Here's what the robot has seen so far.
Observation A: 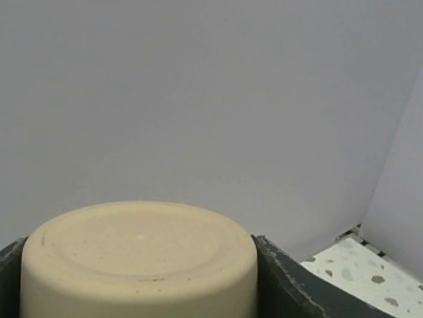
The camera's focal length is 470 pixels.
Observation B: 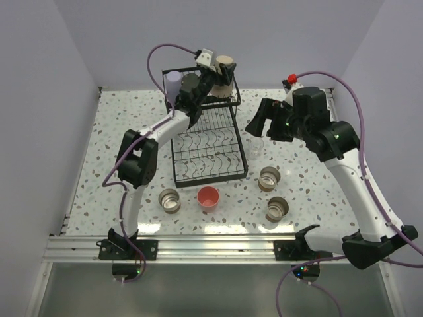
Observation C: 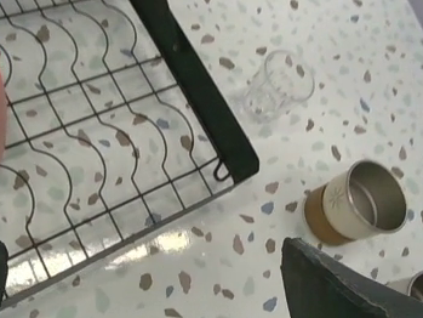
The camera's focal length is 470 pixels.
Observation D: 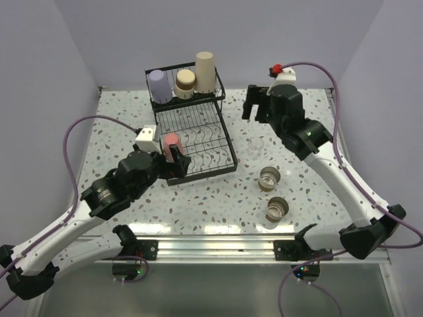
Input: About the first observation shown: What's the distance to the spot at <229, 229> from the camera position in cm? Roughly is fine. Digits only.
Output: 12
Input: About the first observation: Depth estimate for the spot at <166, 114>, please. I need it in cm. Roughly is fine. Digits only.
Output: 40
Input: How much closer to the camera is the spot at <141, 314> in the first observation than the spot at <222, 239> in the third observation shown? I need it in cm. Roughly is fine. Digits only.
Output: 39
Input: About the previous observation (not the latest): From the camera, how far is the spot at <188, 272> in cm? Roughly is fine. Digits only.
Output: 45
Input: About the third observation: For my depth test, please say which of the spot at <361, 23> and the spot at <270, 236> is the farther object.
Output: spot at <361, 23>
